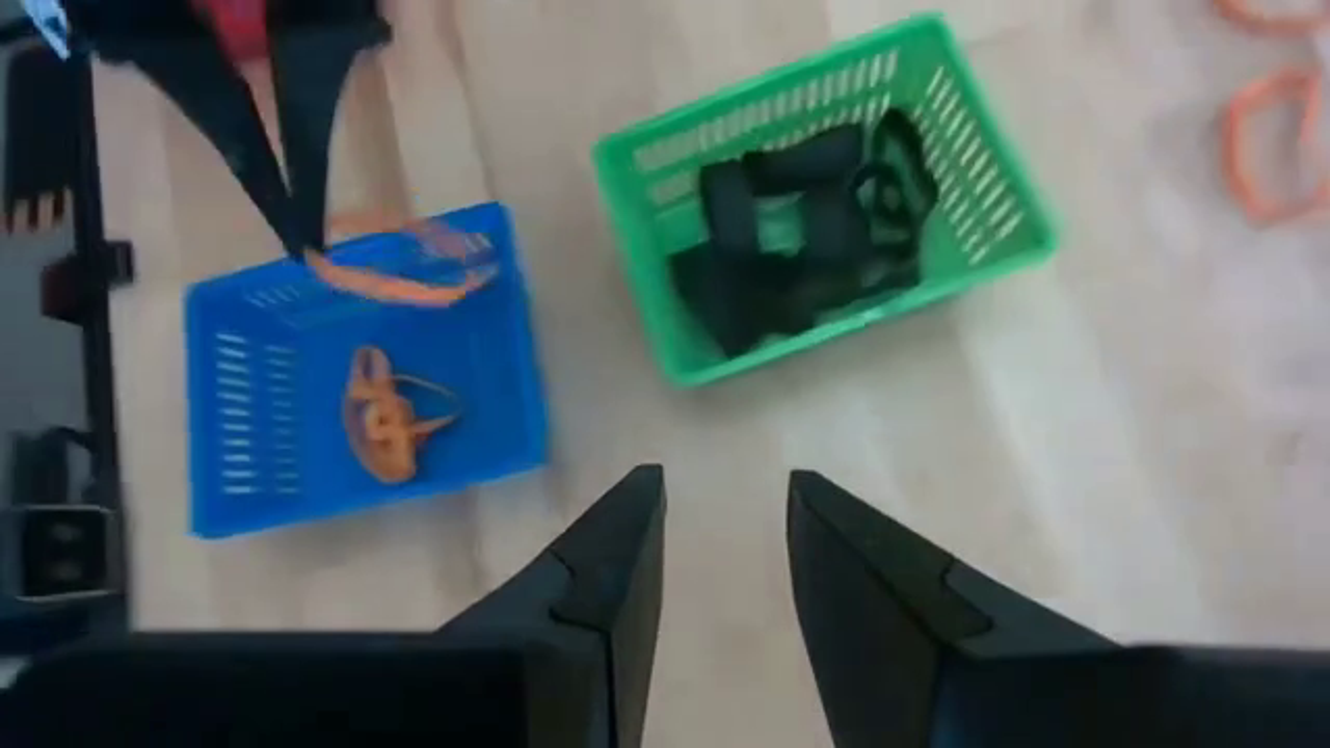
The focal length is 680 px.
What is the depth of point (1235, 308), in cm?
27.8
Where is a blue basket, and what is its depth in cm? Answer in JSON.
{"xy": [279, 329], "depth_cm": 33.0}
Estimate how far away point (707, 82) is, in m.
0.34
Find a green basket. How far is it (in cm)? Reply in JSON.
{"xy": [894, 69], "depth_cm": 28.5}
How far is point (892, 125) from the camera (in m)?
0.30
